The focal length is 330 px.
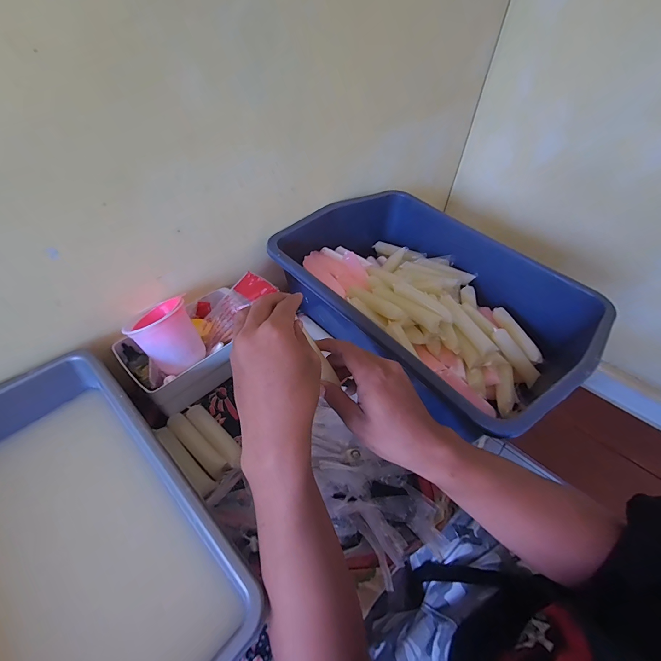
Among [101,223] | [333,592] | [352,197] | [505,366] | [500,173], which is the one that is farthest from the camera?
[500,173]

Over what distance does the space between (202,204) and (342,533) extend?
1.521 feet

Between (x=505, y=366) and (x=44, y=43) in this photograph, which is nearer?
(x=44, y=43)

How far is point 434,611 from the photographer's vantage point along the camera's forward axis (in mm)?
463

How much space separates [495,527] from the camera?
0.336 m

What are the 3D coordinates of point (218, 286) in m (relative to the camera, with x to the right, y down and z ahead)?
(-0.185, -0.073, 0.550)

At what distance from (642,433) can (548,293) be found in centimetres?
64.6

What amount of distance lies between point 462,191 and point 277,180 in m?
0.766

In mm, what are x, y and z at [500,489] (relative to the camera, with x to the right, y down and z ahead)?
(163, 153, 321)

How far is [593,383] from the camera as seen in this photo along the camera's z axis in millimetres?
1012

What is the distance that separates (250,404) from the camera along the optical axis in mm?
264

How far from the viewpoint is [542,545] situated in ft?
1.056

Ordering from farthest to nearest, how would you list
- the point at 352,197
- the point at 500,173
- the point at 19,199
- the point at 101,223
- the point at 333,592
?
the point at 500,173 > the point at 352,197 > the point at 101,223 > the point at 19,199 > the point at 333,592

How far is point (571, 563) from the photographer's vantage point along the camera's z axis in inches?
12.58

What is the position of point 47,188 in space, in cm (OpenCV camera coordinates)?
(-28.6, -14.4, 33.7)

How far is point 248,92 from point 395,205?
373 millimetres

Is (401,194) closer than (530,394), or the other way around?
(530,394)

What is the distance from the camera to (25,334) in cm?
39.1

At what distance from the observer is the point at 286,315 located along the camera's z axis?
0.963 feet

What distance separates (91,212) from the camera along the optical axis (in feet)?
1.233

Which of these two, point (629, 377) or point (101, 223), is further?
point (629, 377)

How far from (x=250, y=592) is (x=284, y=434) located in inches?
5.45

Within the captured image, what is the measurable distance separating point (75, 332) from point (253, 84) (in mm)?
403
